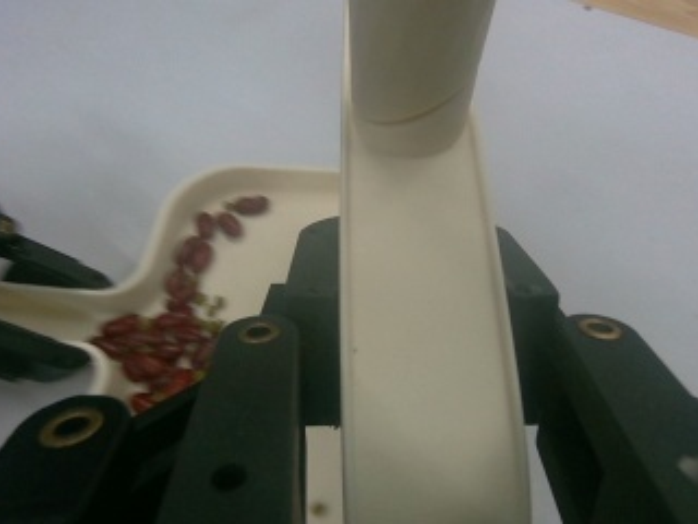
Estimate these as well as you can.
Of the spot at (367, 129) and the spot at (265, 396), which has the smaller depth?
spot at (265, 396)
checking depth order, the spot at (633, 127) or the brush at (417, 328) nearer the camera?
brush at (417, 328)
please estimate depth for the spot at (275, 324)
Give it in mm.
78
How much distance separates the camera from the spot at (238, 400)? Give it in mm.
61
Give the depth of the spot at (9, 245) relative to the camera. Give it in mm.
181
How much distance lies between the spot at (275, 324) and the brush at (417, 328), point to point? Give it in mm.
23
